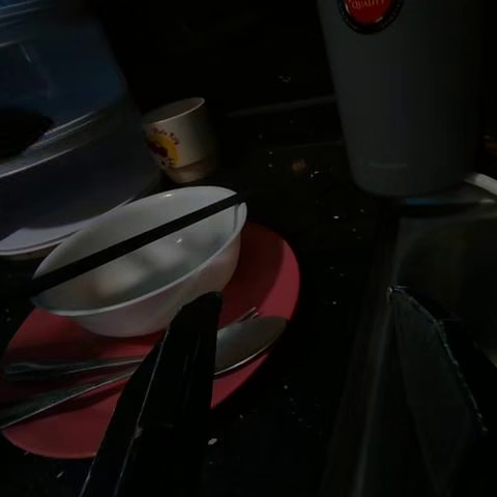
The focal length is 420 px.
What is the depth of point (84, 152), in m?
0.448
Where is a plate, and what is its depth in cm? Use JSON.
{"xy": [68, 432], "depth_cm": 22.1}
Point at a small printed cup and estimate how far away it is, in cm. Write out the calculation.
Position in the image: (178, 132)
Edge pixels: (150, 150), (213, 133)
Apparent size = √((213 - 150)² + (150 - 133)²) = 65 px
Actual size ≈ 7.6 cm
Distance = focal length · actual size / apparent size = 420 · 7.6 / 65 = 49.1 cm
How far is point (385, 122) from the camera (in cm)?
31.8
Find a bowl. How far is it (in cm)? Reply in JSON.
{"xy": [181, 259], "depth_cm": 33.3}
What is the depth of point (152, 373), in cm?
7.6
